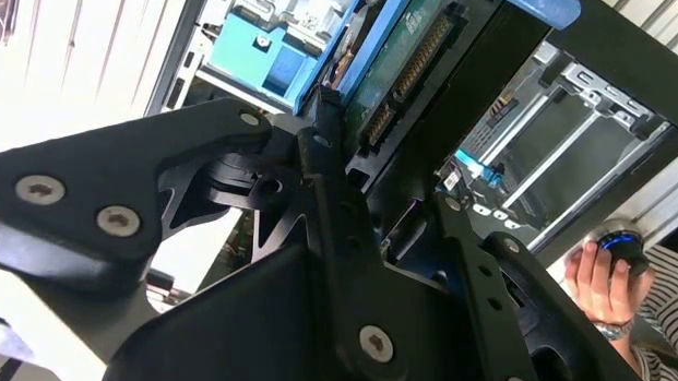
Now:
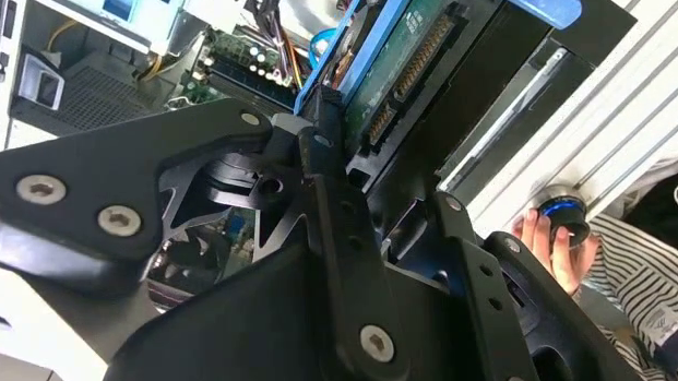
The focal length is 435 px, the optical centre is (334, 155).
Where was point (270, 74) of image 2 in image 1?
hidden
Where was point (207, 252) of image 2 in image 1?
hidden
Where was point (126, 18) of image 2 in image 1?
[281, 94]
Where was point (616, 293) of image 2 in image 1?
[656, 315]
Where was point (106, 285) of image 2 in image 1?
on the gripper
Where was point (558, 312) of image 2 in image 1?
on the gripper
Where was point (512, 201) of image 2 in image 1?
hidden
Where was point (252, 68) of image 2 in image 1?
hidden
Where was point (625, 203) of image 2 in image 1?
hidden
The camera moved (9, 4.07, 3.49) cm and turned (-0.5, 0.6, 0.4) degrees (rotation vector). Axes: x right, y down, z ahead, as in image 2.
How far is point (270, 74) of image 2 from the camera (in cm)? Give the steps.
In image 1: hidden, so can't triangulate
Depth by eye: about 44.3 cm
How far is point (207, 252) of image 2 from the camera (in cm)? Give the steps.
In image 1: hidden, so can't triangulate
Depth by eye: about 48.0 cm
